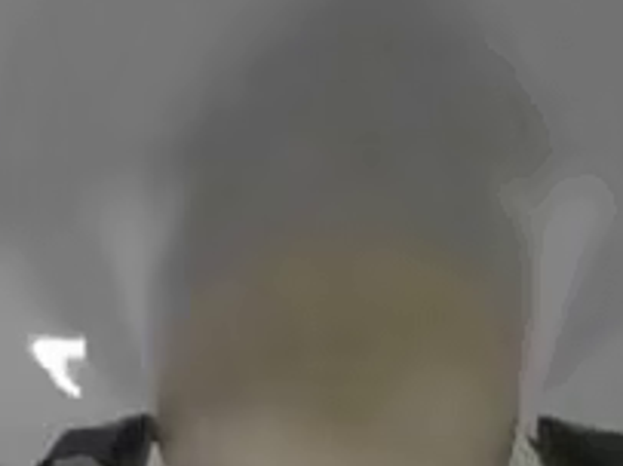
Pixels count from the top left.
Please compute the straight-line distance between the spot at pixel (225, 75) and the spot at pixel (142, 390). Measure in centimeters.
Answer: Somewhere around 8.2 cm.
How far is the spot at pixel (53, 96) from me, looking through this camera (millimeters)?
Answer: Maybe 235 mm.
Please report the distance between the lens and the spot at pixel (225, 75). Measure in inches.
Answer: Its depth is about 9.3 in.
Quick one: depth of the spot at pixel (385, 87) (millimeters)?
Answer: Maybe 240 mm.
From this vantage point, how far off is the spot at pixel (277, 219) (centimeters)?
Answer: I'd estimate 24.7 cm.
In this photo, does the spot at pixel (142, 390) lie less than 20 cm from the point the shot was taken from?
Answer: no
